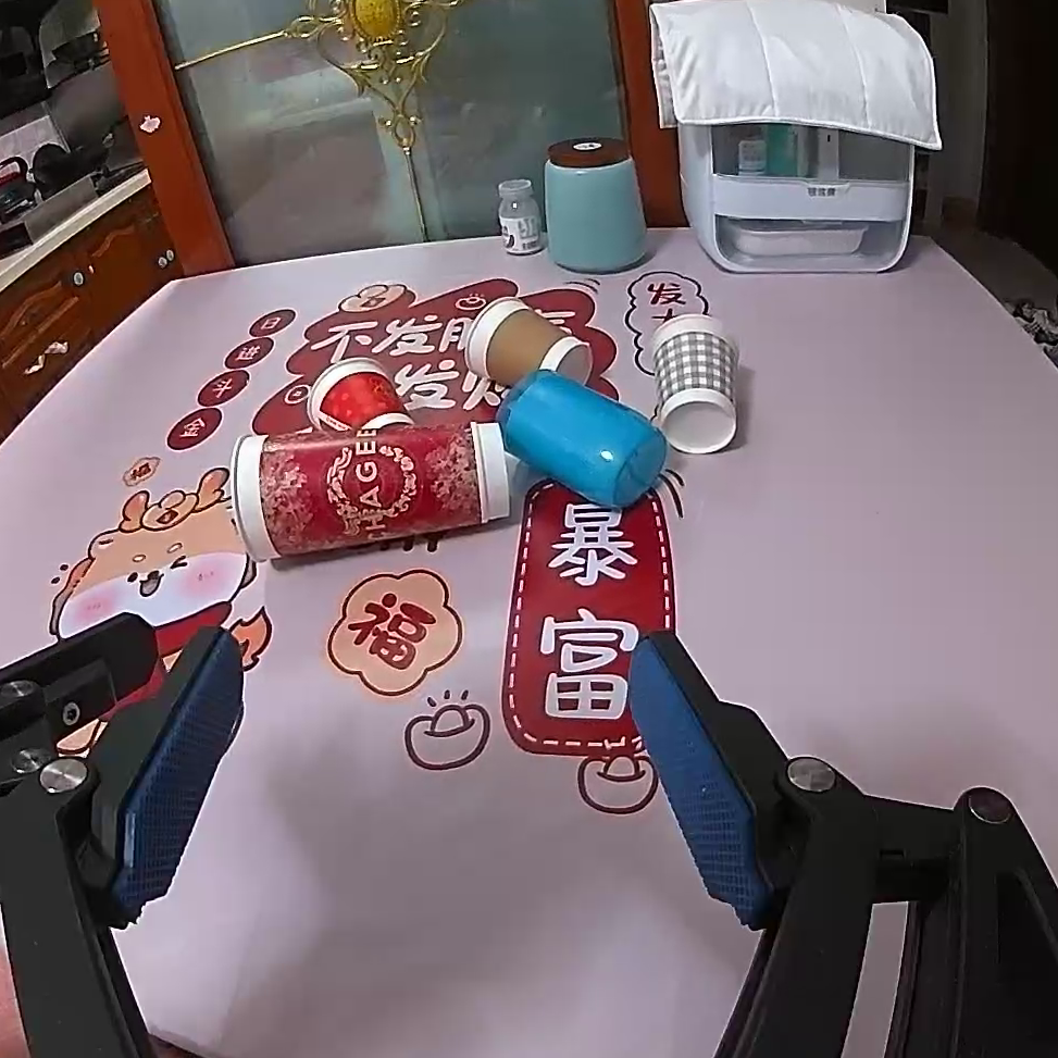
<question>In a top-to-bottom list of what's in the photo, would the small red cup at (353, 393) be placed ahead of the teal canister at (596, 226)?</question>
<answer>no</answer>
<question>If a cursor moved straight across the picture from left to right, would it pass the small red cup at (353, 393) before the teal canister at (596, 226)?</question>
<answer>yes</answer>
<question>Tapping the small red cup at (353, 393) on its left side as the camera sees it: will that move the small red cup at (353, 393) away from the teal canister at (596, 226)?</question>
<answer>no</answer>
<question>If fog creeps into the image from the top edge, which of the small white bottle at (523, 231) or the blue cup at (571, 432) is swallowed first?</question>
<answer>the small white bottle</answer>
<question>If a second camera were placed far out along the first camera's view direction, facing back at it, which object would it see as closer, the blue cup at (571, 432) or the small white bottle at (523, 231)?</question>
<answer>the small white bottle</answer>
